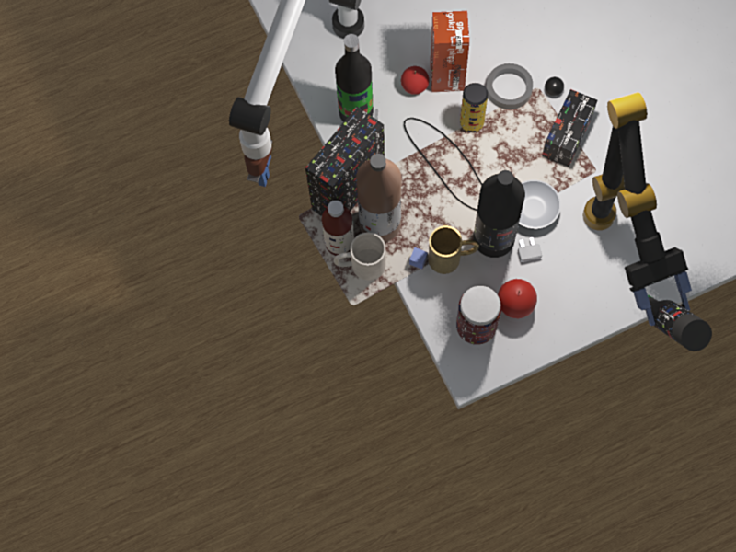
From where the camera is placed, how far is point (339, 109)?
2774mm

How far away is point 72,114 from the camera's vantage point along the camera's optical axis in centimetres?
383.6

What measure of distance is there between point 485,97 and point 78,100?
161.9 centimetres

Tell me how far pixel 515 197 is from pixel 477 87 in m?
0.332

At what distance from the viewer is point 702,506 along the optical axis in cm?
340.2

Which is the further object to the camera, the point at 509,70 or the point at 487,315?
the point at 509,70

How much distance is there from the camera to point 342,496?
3432 mm

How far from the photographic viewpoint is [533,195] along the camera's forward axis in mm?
2740

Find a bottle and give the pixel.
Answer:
[338,228]

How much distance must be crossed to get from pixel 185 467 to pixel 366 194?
1.275 meters

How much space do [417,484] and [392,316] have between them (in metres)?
0.476

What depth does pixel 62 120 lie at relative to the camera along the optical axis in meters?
3.830

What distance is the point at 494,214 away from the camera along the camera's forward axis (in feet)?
8.163

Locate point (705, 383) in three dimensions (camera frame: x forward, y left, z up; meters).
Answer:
(3.515, -0.917, -0.292)

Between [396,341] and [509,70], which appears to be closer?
[509,70]

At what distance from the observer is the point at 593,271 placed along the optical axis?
268.5cm

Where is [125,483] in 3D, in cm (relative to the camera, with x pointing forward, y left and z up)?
(345.6, 64.8, -55.5)

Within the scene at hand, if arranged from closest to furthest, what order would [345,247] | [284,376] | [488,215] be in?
[488,215]
[345,247]
[284,376]
